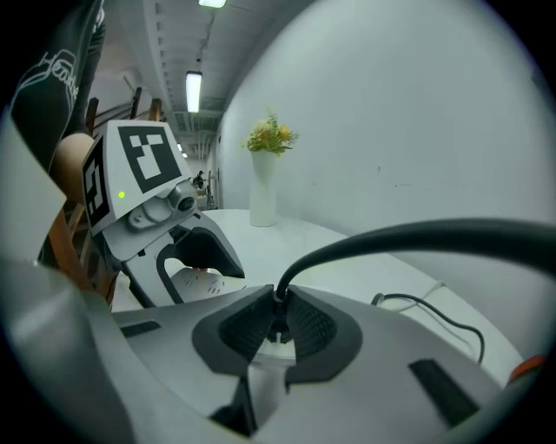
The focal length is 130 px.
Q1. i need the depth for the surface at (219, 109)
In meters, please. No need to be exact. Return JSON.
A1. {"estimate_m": 2.24}

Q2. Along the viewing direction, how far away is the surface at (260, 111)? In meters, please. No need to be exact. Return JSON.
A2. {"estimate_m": 0.87}

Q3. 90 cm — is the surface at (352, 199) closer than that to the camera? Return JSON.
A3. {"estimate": true}

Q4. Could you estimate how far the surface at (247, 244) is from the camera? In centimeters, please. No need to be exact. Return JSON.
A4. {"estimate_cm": 32}

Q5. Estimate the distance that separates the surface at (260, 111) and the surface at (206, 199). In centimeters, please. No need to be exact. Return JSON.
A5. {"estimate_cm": 336}

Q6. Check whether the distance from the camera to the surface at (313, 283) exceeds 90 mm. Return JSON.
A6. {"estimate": true}

